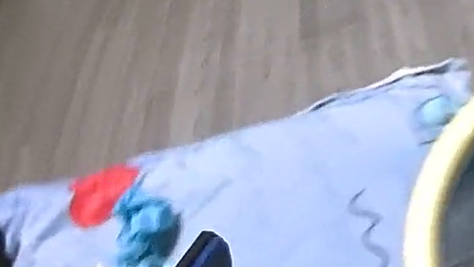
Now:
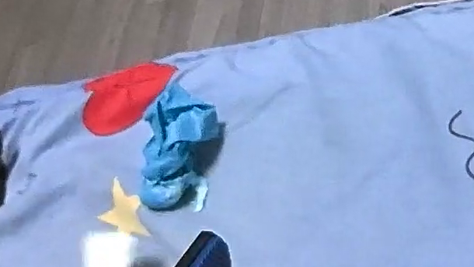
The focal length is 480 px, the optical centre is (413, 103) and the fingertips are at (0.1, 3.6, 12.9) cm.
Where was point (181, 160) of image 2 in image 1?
[144, 245]
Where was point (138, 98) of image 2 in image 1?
[112, 195]
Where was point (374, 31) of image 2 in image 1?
[291, 127]
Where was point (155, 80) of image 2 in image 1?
[125, 180]
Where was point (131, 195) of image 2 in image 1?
out of view
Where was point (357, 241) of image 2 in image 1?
out of view
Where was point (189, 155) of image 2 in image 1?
[151, 241]
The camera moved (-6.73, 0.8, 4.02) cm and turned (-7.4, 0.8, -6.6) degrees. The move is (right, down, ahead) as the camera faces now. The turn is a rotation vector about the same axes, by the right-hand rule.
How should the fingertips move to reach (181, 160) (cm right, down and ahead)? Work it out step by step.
In image 1: (144, 245)
Lens distortion: too large to triangulate
Depth by eye ≈ 25.2 cm
Right of the camera ≈ -13.3 cm
Down from the camera ≈ 3.3 cm
Offset = (right, down, depth) − fingertips = (-13.3, 3.3, 25.2) − (0.1, 3.6, 12.9) = (-13.4, -0.3, 12.3) cm
If I closed now, would that point be between the fingertips? no
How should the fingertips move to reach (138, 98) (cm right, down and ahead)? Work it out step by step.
In image 1: (112, 195)
Lens distortion: too large to triangulate
Depth by eye ≈ 30.4 cm
Right of the camera ≈ -19.7 cm
Down from the camera ≈ -0.3 cm
Offset = (right, down, depth) − fingertips = (-19.7, -0.3, 30.4) − (0.1, 3.6, 12.9) = (-19.8, -3.9, 17.5) cm
If I closed now, would that point be between the fingertips? no
